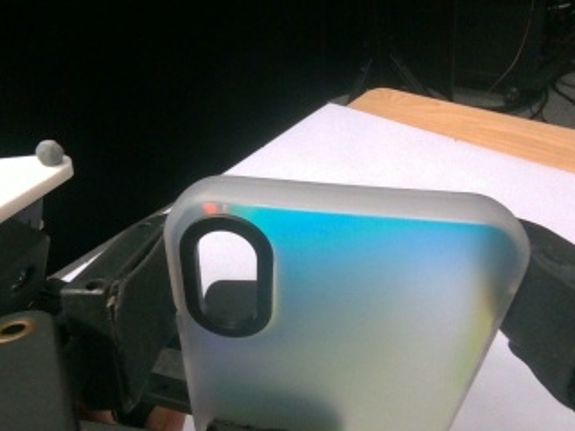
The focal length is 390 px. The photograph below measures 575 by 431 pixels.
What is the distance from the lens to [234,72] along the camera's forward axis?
1.132 m

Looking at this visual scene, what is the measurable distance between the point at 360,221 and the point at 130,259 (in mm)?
43

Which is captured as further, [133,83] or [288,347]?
[133,83]

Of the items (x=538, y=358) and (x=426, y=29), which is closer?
(x=538, y=358)

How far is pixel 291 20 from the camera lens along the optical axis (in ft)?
4.039

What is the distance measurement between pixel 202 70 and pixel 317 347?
42.59 inches

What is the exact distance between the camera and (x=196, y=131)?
3.596 ft

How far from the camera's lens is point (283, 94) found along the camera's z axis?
130.6cm

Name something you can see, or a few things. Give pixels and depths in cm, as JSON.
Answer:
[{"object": "case", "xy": [362, 261], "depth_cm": 7.2}]

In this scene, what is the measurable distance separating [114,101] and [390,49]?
99.4cm

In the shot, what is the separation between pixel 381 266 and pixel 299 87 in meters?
1.356

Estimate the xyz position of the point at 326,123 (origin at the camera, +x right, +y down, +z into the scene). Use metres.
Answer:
(0.052, -0.123, 0.520)

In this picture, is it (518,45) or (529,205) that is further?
(518,45)

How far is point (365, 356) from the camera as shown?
8.2 centimetres

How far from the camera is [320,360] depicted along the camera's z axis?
3.27 inches

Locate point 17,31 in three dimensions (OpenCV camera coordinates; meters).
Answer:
(-0.501, -0.341, 0.723)

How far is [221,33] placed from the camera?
3.480 ft

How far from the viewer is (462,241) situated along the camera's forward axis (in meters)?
0.070
